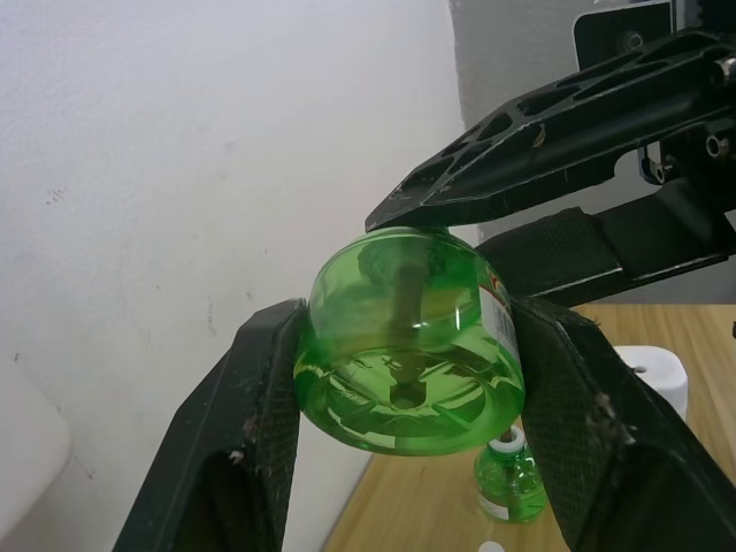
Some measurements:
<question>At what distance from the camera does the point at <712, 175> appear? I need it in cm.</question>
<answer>~9.3 centimeters</answer>
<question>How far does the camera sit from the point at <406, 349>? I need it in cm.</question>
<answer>~7.4 centimeters</answer>
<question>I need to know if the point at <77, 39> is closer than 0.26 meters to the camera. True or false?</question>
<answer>true</answer>
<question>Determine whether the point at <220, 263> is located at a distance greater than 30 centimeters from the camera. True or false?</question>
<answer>false</answer>
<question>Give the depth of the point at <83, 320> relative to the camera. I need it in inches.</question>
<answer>~6.0 inches</answer>
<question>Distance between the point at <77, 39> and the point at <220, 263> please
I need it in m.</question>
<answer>~0.099 meters</answer>
